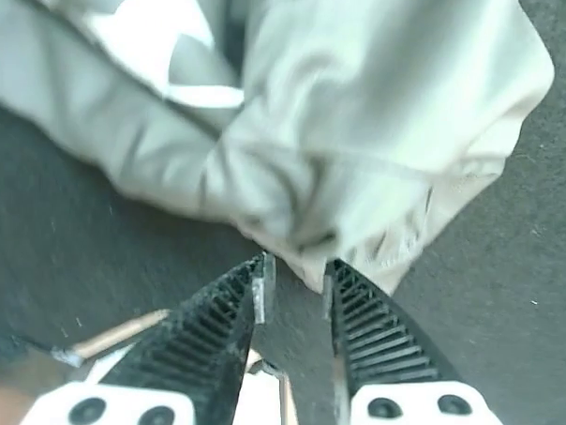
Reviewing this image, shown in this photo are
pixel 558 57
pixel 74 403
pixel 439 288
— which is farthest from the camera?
pixel 439 288

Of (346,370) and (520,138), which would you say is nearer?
(346,370)

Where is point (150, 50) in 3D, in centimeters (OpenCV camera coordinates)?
(-5.2, -6.4, 16.6)

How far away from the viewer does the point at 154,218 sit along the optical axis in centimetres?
20.1

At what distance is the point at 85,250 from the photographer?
208mm

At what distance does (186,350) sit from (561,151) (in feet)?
0.583

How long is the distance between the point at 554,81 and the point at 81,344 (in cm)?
25.7

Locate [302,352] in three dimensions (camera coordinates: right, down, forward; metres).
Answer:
(0.010, 0.074, 0.230)

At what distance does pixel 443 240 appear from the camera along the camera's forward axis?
20.3cm

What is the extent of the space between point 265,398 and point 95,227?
0.412 ft

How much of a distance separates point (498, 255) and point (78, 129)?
20.0 centimetres

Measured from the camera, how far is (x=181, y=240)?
0.205 metres

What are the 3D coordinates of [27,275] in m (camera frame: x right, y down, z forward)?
(-0.127, 0.031, 0.214)

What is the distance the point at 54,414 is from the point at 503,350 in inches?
8.80

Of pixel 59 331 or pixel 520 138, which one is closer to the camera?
pixel 520 138

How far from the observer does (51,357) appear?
0.767 feet

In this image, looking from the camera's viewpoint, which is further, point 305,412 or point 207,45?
point 305,412

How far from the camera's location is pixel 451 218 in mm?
196

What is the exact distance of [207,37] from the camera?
0.553ft

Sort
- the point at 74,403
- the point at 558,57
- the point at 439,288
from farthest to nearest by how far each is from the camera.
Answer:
the point at 439,288, the point at 558,57, the point at 74,403

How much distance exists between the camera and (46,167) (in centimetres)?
19.2

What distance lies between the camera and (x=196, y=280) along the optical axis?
0.702 ft

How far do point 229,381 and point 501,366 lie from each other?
0.645 ft
